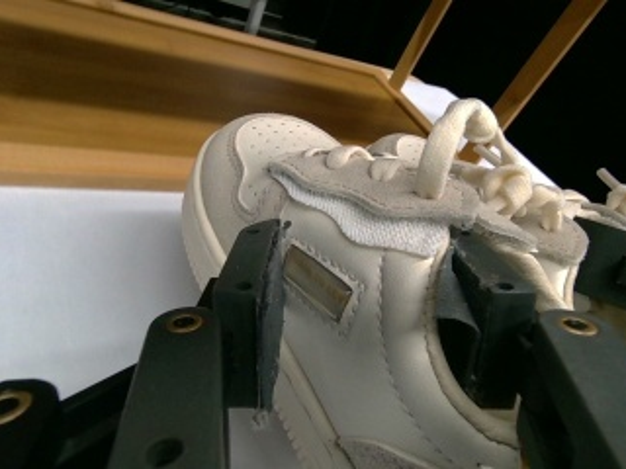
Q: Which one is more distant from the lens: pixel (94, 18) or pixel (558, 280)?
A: pixel (94, 18)
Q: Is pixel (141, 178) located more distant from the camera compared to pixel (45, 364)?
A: Yep.
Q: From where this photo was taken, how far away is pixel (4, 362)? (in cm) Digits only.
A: 14.1
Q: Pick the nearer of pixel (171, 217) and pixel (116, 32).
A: pixel (171, 217)
